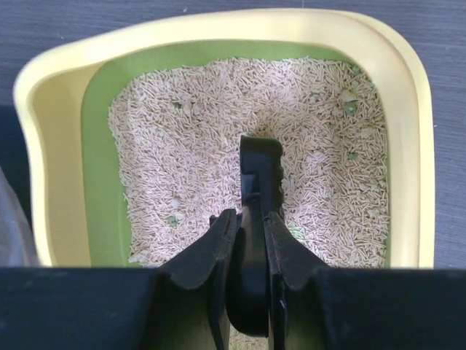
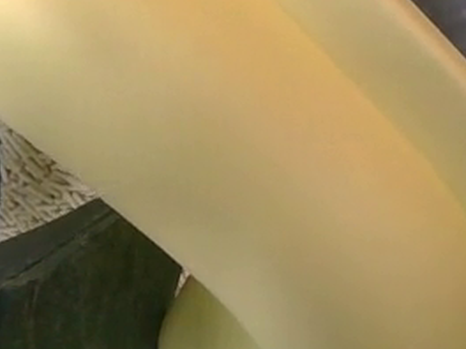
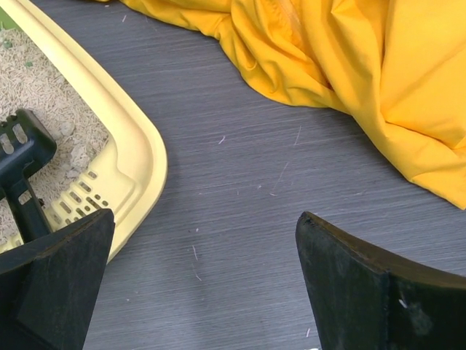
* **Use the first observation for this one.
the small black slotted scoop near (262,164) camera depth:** 19.2 cm
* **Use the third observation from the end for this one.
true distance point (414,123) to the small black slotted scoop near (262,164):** 8.6 cm
